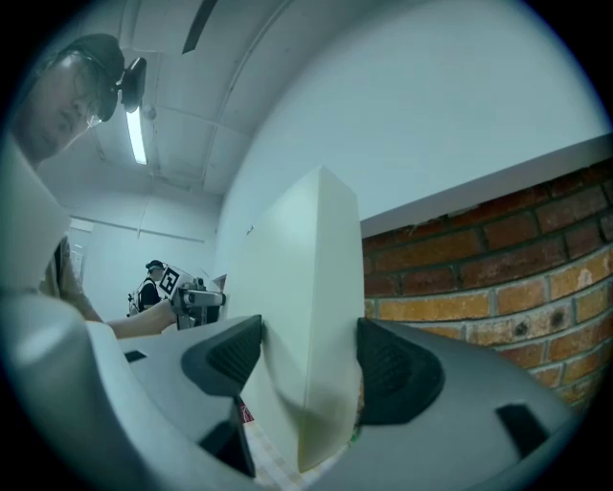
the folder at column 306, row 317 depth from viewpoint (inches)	3
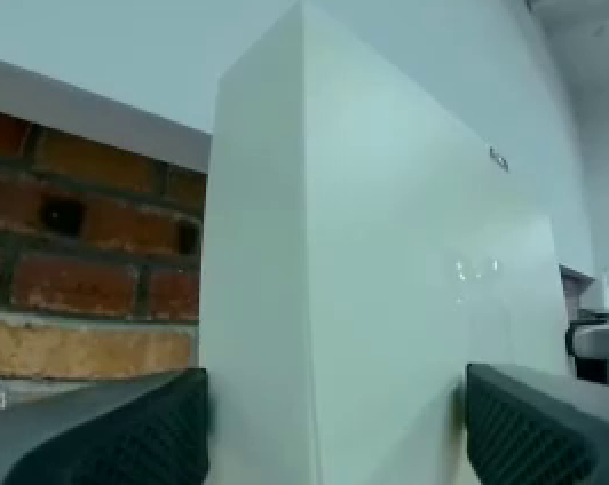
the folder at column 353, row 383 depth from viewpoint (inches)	3
